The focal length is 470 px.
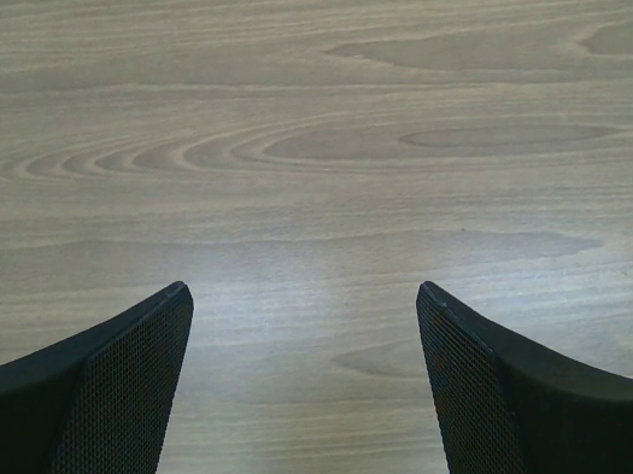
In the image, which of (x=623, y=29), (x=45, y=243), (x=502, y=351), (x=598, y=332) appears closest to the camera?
(x=502, y=351)

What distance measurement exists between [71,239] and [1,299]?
0.06 meters

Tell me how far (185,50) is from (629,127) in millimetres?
327

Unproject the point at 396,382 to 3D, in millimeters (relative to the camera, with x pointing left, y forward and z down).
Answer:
(-50, 294, 91)

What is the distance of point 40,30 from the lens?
361 mm

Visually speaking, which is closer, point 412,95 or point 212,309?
point 212,309

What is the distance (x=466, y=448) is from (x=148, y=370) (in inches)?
2.96

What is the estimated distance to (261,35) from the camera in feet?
1.16

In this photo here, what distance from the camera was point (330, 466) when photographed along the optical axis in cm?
28.4

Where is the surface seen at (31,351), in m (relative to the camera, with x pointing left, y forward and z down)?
(0.185, 0.306, 0.074)

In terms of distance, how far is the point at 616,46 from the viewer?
342 mm

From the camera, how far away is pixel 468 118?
33.3 centimetres

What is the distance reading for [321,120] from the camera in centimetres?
33.6

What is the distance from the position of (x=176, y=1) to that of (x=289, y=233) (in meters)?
0.21

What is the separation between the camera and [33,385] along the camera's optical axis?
0.238 ft

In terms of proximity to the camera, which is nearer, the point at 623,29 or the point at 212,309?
the point at 212,309

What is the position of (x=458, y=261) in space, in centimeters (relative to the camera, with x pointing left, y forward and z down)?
(-9.4, 31.0, 1.6)

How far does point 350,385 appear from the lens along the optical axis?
0.965ft

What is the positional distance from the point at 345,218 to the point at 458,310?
0.20 metres

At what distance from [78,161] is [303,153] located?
0.16 metres

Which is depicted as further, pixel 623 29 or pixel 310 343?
pixel 623 29

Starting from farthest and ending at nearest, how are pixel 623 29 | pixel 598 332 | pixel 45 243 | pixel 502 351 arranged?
pixel 623 29, pixel 45 243, pixel 598 332, pixel 502 351

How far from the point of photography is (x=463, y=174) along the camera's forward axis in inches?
12.73
